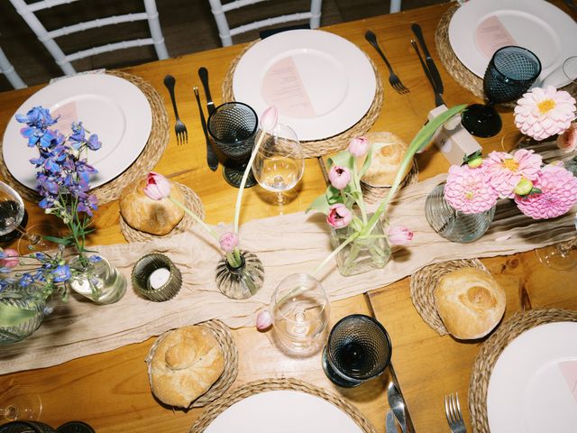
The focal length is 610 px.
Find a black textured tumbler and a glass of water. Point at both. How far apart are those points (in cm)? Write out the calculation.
Black textured tumbler: pixel (233, 139), depth ≈ 110.5 cm
Glass of water: pixel (279, 165), depth ≈ 111.8 cm
Gap in the image plane ≈ 9.5 cm
Depth gap = 111.8 - 110.5 = 1.3 cm
Distance = √(gap in the image plane² + depth gap²) = √(9.5² + 1.3²) = 9.6 cm
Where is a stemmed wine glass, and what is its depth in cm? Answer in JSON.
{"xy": [501, 87], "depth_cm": 109.2}
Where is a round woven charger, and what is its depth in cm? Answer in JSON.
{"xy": [327, 142], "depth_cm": 115.5}
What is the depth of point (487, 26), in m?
1.26
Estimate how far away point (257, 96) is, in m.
1.19
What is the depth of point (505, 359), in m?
0.98
